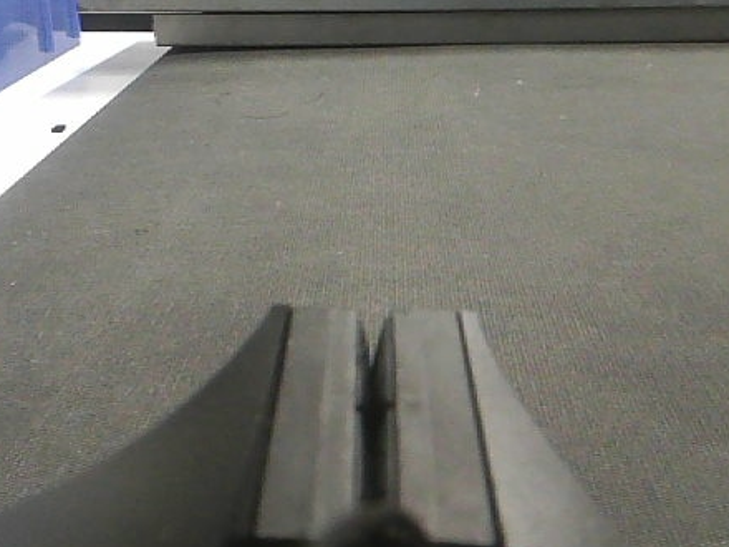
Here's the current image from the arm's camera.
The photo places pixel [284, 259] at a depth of 47 centimetres.
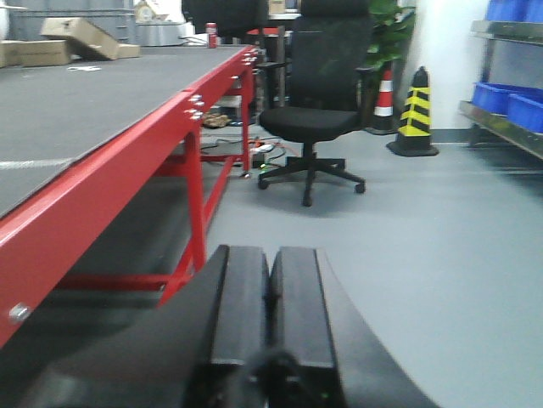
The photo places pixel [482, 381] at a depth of 119 centimetres.
